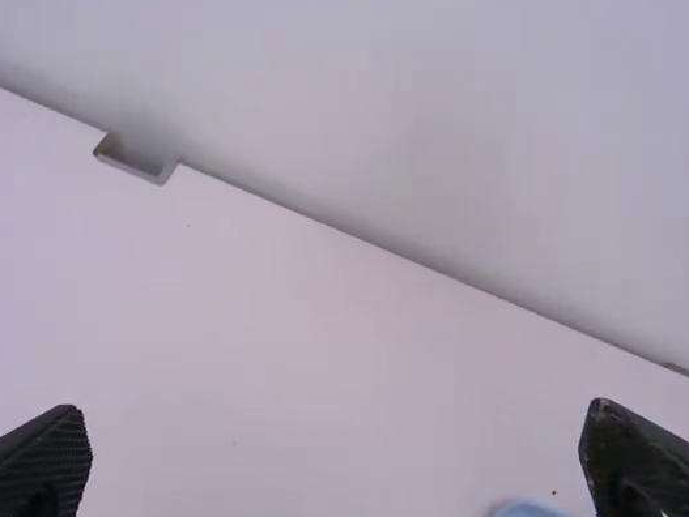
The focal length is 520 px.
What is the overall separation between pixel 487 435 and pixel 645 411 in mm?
183

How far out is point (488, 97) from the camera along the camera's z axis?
0.362m

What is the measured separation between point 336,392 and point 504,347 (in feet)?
0.562

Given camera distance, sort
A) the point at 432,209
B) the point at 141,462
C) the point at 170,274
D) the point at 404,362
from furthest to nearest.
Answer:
the point at 432,209
the point at 404,362
the point at 170,274
the point at 141,462

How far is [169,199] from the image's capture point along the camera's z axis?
42.7 centimetres

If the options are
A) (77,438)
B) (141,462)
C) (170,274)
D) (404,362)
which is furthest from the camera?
(404,362)

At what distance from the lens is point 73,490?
0.090 metres

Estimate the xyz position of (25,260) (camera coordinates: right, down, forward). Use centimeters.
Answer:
(-22.6, 0.1, 35.5)

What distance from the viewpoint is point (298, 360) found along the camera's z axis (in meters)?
0.390

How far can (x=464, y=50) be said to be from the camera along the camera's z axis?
1.112 feet

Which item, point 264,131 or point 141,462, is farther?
point 264,131

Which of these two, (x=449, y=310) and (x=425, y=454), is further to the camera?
(x=449, y=310)

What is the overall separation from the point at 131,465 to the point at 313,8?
31.7 cm

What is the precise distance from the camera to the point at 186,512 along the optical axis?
0.310m

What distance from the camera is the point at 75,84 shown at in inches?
17.11

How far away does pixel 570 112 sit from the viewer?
14.09 inches

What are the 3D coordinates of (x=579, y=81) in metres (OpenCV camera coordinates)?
(0.156, -0.118, 0.339)

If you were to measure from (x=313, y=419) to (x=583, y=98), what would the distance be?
0.291 meters

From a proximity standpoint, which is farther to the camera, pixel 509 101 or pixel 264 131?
pixel 264 131

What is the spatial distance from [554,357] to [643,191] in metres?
0.173

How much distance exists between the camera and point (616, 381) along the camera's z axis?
495 millimetres

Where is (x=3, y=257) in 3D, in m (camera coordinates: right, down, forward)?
(-0.240, 0.000, 0.351)

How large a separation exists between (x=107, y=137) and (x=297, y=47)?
0.642 ft
